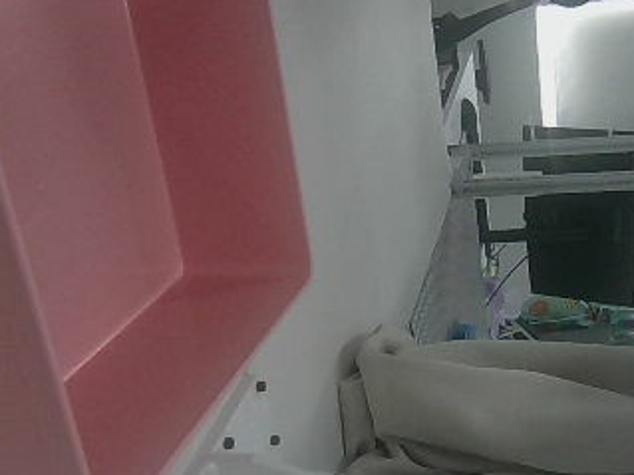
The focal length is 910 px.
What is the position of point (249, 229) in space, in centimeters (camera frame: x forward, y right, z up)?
(68.8, -4.9, 0.6)

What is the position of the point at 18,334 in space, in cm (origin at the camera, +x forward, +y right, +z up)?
(38.2, -11.8, -3.9)

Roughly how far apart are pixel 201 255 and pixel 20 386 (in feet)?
1.048

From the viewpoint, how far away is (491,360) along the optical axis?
1096 mm

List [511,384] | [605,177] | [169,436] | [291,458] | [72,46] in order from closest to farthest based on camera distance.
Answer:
[169,436]
[72,46]
[291,458]
[511,384]
[605,177]

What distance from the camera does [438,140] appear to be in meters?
1.748

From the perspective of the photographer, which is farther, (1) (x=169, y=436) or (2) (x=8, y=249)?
(1) (x=169, y=436)

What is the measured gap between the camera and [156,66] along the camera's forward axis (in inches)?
26.20

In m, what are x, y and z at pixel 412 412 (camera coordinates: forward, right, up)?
(1.030, 0.108, -0.199)

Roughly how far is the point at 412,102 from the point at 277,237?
35.79 inches

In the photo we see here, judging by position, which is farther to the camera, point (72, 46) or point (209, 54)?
point (209, 54)

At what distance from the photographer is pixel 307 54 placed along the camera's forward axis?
3.371 feet

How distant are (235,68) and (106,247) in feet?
0.493

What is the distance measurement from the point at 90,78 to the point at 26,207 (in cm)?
11.1

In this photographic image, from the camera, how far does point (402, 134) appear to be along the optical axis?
1.468 metres

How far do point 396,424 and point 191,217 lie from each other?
45.7cm

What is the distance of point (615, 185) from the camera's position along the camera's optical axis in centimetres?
178.5

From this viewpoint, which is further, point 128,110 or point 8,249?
point 128,110

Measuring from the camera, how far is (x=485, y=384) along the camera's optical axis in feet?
3.349

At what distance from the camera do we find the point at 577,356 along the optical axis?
3.583ft

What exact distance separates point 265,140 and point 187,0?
0.339ft

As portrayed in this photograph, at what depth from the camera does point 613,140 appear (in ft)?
6.667

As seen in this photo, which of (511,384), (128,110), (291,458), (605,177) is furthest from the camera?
(605,177)
